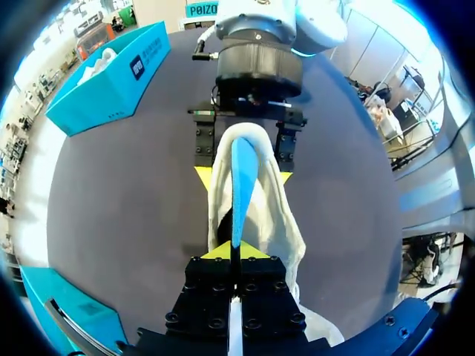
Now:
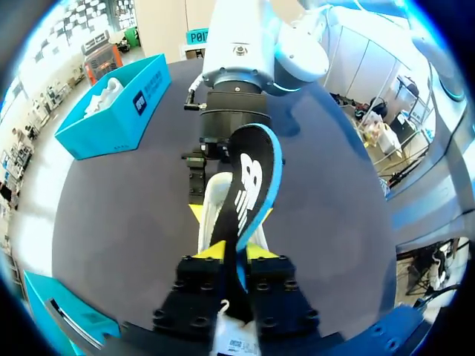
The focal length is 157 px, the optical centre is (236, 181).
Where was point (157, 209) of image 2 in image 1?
[156, 178]
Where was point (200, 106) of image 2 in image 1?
[212, 55]
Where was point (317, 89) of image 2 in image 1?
[326, 63]
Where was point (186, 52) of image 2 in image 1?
[185, 25]
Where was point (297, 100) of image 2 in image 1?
[306, 70]
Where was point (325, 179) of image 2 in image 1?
[338, 151]
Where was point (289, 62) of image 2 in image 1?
[309, 25]
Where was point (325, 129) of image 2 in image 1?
[336, 101]
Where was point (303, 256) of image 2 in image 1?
[319, 232]
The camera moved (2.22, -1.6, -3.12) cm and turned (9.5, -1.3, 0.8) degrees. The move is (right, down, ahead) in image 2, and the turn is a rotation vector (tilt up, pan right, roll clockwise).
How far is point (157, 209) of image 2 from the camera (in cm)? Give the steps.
In image 1: (156, 178)
Lens distortion: too large to triangulate
Depth: about 26.4 cm
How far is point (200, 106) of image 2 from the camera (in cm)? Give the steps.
In image 1: (212, 55)
Lens distortion: too large to triangulate
Depth: about 18.6 cm
